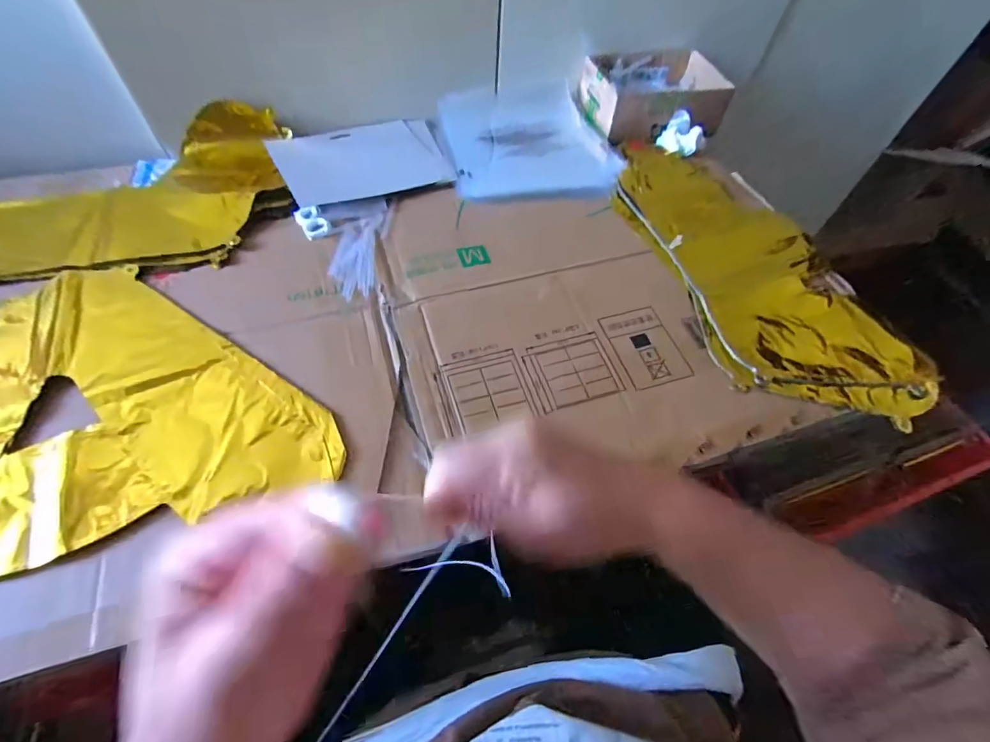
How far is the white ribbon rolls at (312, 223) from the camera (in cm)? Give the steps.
Endpoints: (302, 207), (323, 237)
Actual size: about 4.2 cm
Size in pixels = sqrt((323 - 302)^2 + (237 - 207)^2) = 37 px
Focal length: about 450 px
Distance from the camera = focal length * actual size / size in pixels = 450 * 4.2 / 37 = 51.1 cm
